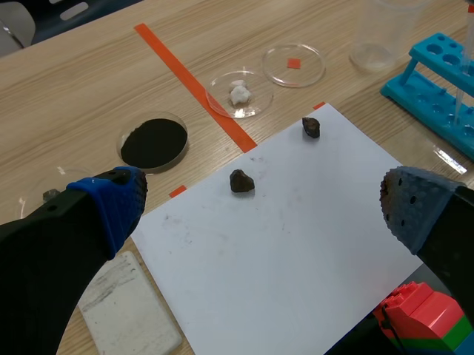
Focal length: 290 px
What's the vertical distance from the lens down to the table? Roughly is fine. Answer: 298 millimeters
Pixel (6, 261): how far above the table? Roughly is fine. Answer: 241 millimeters
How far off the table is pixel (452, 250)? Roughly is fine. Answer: 217 millimeters
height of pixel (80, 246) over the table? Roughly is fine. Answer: 220 millimeters
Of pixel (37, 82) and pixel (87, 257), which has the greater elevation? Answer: pixel (87, 257)
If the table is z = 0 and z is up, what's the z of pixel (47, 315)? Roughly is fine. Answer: 224 millimeters
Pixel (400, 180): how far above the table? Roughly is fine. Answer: 211 millimeters
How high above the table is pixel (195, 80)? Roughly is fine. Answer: 0 millimeters
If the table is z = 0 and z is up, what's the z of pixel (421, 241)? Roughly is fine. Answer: 209 millimeters
